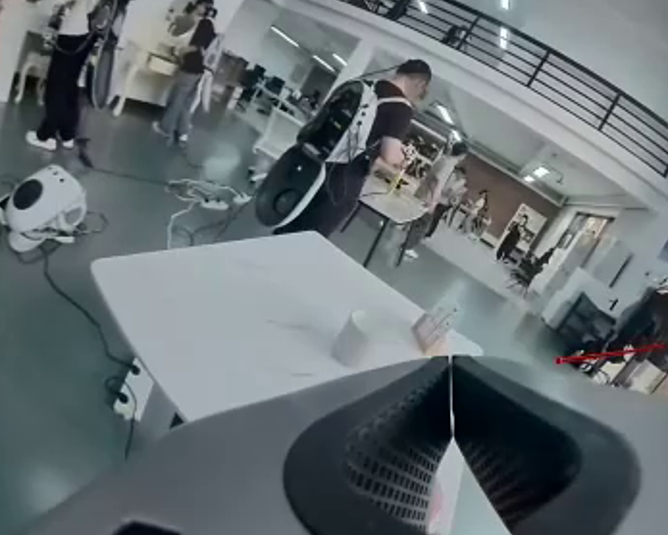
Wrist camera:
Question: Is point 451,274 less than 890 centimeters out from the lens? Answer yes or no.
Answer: yes

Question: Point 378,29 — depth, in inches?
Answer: about 147.3 inches

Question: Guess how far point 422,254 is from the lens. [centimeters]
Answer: about 407.1 centimeters

